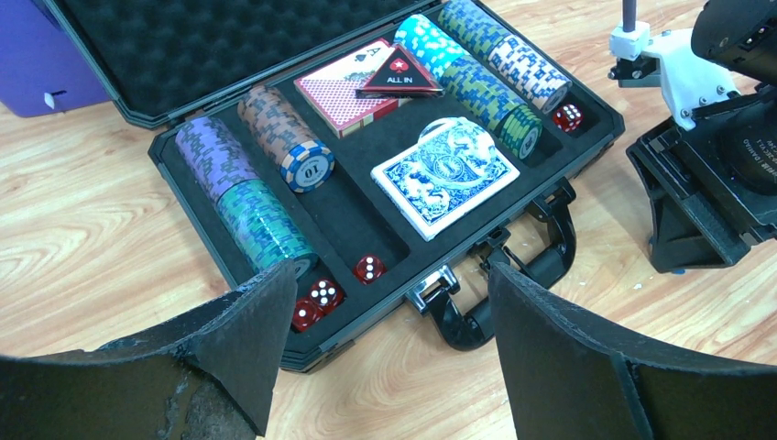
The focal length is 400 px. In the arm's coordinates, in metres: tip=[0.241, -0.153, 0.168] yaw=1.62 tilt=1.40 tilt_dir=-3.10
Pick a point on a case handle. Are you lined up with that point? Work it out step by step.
Case handle: at (465, 329)
Going straight down, the gripper lands at: (384, 353)
Gap right in the picture ≈ 0.055 m
Gap up in the picture ≈ 0.011 m
Picture right, in the arm's axes = (cos(yaw), sin(yaw)) = (cos(1.62), sin(1.62)) = (-0.049, 0.999)
Picture up, in the arm's axes = (-sin(yaw), cos(yaw)) = (-0.999, -0.049)
Move = gap right × picture right + gap up × picture up = 0.055 × (-0.049, 0.999) + 0.011 × (-0.999, -0.049) = (-0.014, 0.054) m
New position = tip + move = (0.241, -0.153) + (-0.014, 0.054) = (0.227, -0.099) m
Length of the move = √((-0.014)² + 0.054²) = 0.056 m
Lined up (within 0.02 m)? 0.056 ≥ 0.02, so no
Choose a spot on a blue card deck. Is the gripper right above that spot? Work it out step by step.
Blue card deck: at (446, 174)
Going straight down, the gripper lands at: (384, 353)
Gap right in the picture ≈ 0.041 m
Gap up in the picture ≈ 0.111 m
Picture right, in the arm's axes = (cos(yaw), sin(yaw)) = (cos(1.62), sin(1.62)) = (-0.049, 0.999)
Picture up, in the arm's axes = (-sin(yaw), cos(yaw)) = (-0.999, -0.049)
Move = gap right × picture right + gap up × picture up = 0.041 × (-0.049, 0.999) + 0.111 × (-0.999, -0.049) = (-0.113, 0.036) m
New position = tip + move = (0.241, -0.153) + (-0.113, 0.036) = (0.128, -0.117) m
Length of the move = √((-0.113)² + 0.036²) = 0.119 m
Lined up (within 0.02 m)? 0.119 ≥ 0.02, so no
